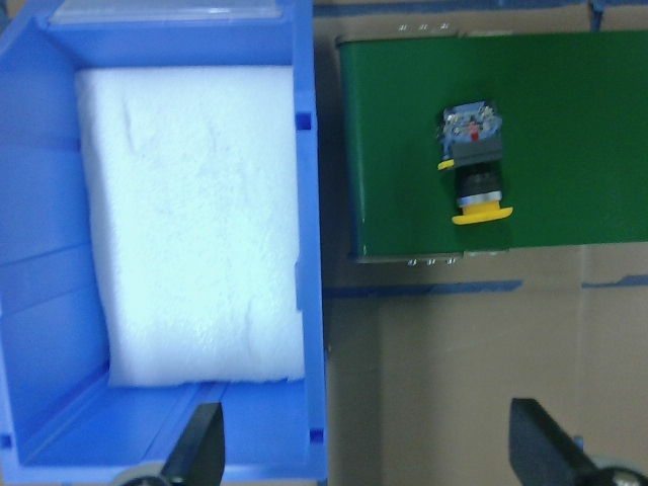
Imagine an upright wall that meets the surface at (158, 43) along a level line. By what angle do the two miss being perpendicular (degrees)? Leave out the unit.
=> 62
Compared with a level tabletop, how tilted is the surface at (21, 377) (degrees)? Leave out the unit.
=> 84
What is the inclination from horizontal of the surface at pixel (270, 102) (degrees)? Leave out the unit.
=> 4
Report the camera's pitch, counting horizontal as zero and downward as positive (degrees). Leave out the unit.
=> 82
